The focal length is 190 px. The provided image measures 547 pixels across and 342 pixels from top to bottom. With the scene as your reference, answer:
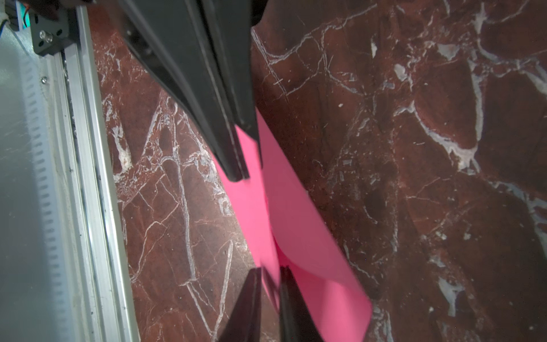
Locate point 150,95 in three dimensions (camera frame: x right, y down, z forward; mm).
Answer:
(-133, -76, 217)

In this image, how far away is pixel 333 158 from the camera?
6.39 inches

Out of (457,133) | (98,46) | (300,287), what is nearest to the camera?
(300,287)

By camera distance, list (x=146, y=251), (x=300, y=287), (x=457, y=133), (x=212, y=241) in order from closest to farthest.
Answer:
(x=300, y=287)
(x=457, y=133)
(x=212, y=241)
(x=146, y=251)

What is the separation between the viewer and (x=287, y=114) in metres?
0.173

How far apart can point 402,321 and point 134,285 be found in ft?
0.882

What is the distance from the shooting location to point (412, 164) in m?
0.146

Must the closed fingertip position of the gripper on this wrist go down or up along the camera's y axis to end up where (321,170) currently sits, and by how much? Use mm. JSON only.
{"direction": "up", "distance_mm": 49}

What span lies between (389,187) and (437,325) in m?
0.099

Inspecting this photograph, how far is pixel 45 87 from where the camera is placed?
25.9cm

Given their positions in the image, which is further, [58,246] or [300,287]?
[58,246]

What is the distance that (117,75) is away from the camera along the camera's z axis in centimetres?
23.0

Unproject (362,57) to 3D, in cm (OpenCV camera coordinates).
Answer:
(7.7, -8.4, 15.6)

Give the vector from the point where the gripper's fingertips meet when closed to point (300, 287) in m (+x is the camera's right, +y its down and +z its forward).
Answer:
(0.016, 0.008, 0.007)

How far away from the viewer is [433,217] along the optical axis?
0.468 ft

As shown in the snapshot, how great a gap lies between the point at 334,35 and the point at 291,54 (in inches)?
1.48

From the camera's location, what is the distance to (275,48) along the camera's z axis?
0.177 m

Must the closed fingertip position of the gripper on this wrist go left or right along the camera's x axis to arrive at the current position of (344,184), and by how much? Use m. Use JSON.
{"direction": "right", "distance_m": 0.062}

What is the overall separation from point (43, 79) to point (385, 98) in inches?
16.24

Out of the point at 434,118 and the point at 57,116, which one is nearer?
the point at 434,118

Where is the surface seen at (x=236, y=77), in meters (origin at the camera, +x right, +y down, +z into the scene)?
(-0.010, -0.025, 0.057)

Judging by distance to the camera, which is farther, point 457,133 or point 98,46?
point 98,46

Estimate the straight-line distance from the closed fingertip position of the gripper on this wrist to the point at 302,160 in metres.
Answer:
0.098

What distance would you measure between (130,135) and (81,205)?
112 millimetres

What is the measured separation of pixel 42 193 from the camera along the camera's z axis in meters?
0.260

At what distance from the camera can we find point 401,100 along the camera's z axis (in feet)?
0.487

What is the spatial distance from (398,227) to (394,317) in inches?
2.58
